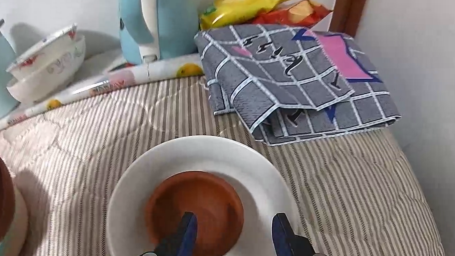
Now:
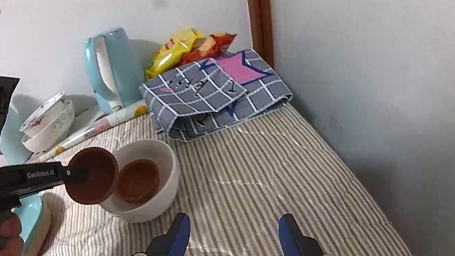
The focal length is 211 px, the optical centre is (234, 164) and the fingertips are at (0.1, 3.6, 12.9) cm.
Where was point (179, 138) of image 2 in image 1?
[262, 139]
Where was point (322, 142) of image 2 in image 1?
[421, 191]
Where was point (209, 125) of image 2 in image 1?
[303, 127]
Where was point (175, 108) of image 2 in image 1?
[270, 89]
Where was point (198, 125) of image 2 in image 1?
[288, 123]
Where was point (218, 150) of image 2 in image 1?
[317, 171]
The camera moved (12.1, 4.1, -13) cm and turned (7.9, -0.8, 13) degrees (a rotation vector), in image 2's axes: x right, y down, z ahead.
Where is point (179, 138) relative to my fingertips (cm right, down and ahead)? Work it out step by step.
Match in image 1: (262, 139)
Lens distortion: small
With the camera's turn undone = (262, 139) rotated by (-7.9, 0.8, -13) degrees = (262, 162)
Shift in x = 262 - 179 = 83 px
Pixels from centre = 262 - 234 = 28 px
Depth = (focal length * move right - pixels from centre * move ahead) / shift = (211 * 12.1 - 28 * (-13)) / 83 = (2553.1 - (-364)) / 83 = 2917.1 / 83 = 35.1 cm
Right of the camera ~ -9.5 cm
Down from the camera ~ -4.4 cm
Offset = (right, down, depth) - fingertips = (-9.5, -4.4, 35.1) - (0.1, 3.6, 12.9) = (-9.6, -8.0, 22.2) cm
Would closing now pinch that exact spot? no
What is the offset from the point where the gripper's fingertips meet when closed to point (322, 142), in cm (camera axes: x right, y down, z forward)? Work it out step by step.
Match in image 1: (421, 191)
Lens distortion: too large to triangulate
Estimated depth ~ 33.2 cm
Right of the camera ~ 14.7 cm
Down from the camera ~ -3.8 cm
Offset = (right, down, depth) - fingertips = (14.7, -3.8, 33.2) - (0.1, 3.6, 12.9) = (14.6, -7.4, 20.3) cm
Would closing now pinch that exact spot? no
